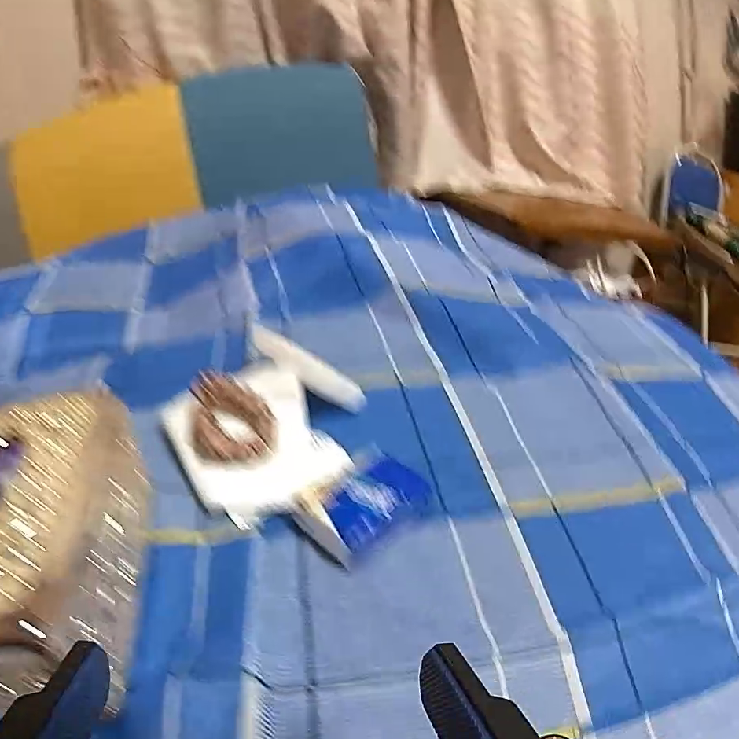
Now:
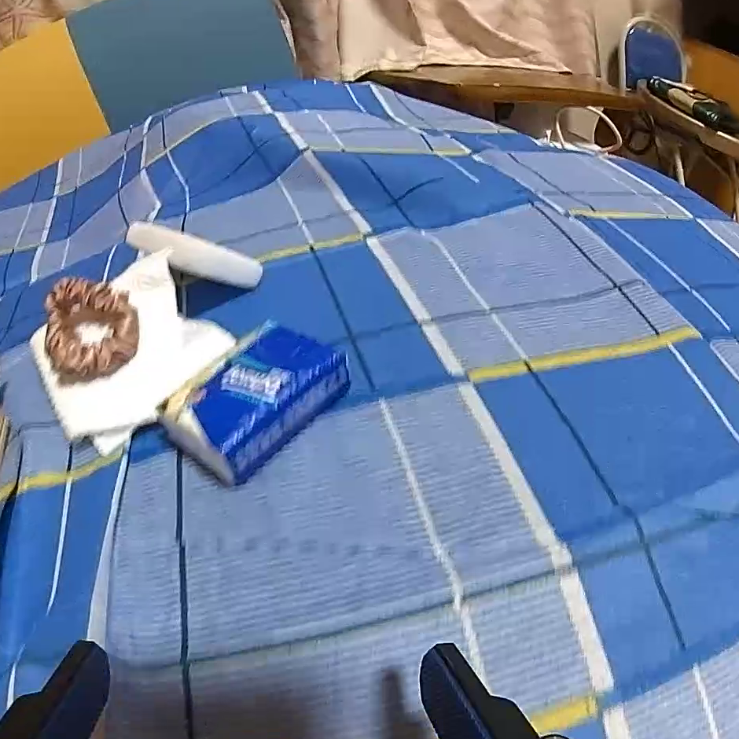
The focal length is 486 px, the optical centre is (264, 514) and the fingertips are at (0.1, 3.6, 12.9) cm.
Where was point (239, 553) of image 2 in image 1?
[350, 615]
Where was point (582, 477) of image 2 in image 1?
[581, 588]
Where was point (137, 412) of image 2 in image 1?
[274, 501]
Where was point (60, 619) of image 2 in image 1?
[215, 648]
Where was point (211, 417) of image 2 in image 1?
[340, 519]
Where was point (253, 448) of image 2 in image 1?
[365, 543]
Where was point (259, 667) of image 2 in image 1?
[365, 694]
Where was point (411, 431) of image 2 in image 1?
[468, 543]
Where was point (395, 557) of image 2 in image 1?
[455, 626]
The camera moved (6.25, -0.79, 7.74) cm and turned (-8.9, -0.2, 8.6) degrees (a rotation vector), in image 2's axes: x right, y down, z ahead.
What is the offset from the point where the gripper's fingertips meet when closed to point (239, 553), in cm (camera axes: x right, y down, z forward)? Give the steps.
In image 1: (350, 615)
Lens distortion: small
Without the rotation = (350, 615) rotated by (8.9, 0.2, -8.6) degrees = (359, 525)
Shift in x = 359 - 239 = 120 px
Pixels from centre = 359 - 264 = 95 px
Depth = (focal length * move right - pixels from centre * move ahead) / shift = (486 * 6.25 - 95 * 7.74) / 120 = (3037.5 - 735.3) / 120 = 2302.2 / 120 = 19.2 cm
Right of the camera = (x - centre x) * depth / focal length = (239 - 264) * 19.2 / 486 = -1.0 cm
Down from the camera = (y - centre y) * depth / focal length = (553 - 514) * 19.2 / 486 = 1.5 cm
From the fingertips = (right, down, depth) - fingertips = (-1.0, 1.5, 19.2) - (0.1, 3.6, 12.9) = (-1.1, -2.1, 6.3) cm
Is that point where the fingertips would close? no
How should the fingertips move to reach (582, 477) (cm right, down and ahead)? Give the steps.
In image 1: (581, 588)
Lens distortion: too large to triangulate
Depth: about 16.4 cm
Right of the camera: about 12.8 cm
Down from the camera: about -1.5 cm
From the fingertips = (right, down, depth) - fingertips = (12.8, -1.5, 16.4) - (0.1, 3.6, 12.9) = (12.7, -5.1, 3.5) cm
Is that point where the fingertips would close? no
